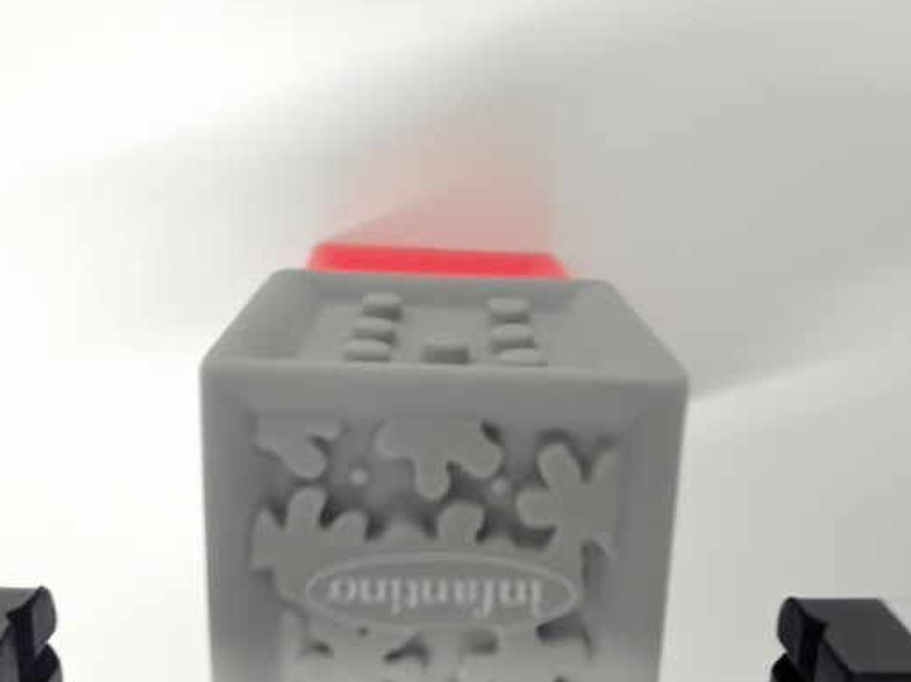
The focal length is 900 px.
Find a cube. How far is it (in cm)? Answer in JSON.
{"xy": [442, 454], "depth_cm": 10.6}
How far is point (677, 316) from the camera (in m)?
0.206
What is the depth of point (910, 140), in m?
0.195
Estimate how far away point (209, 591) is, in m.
0.109
